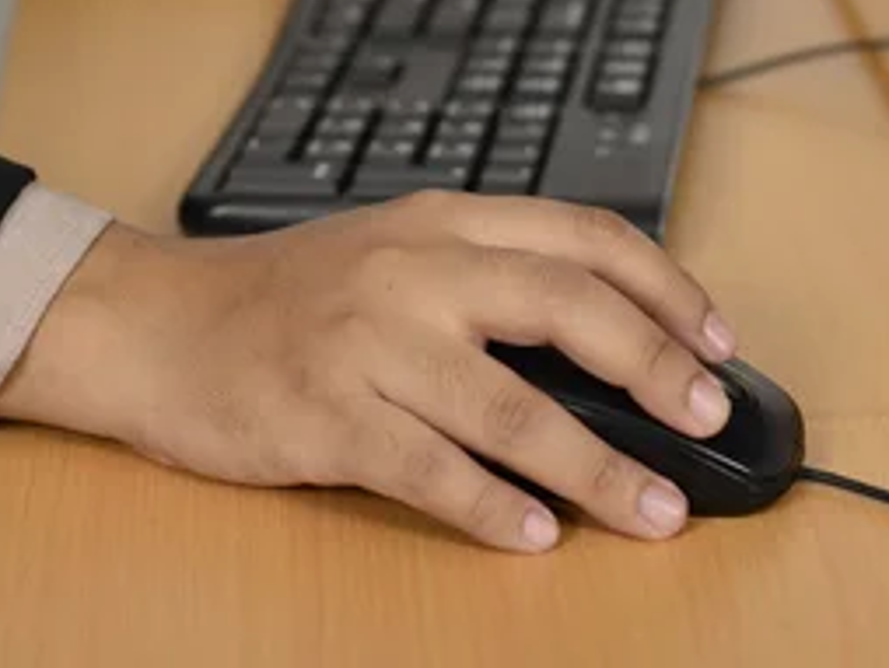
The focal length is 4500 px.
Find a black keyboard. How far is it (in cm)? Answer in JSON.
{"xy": [488, 40], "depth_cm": 148.6}
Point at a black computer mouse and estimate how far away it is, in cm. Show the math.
Position in the image: (673, 452)
Endpoints: (491, 351), (796, 470)
Span in pixels = √((796 - 491)² + (470 - 351)²) = 327 px
Physical span ≈ 8.5 cm
Distance from the camera = focal length · physical span / span in pixels = 4500 · 8.5 / 327 = 117.0 cm
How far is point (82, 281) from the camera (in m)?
1.24
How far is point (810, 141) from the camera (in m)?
1.42
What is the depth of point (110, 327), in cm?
122.7
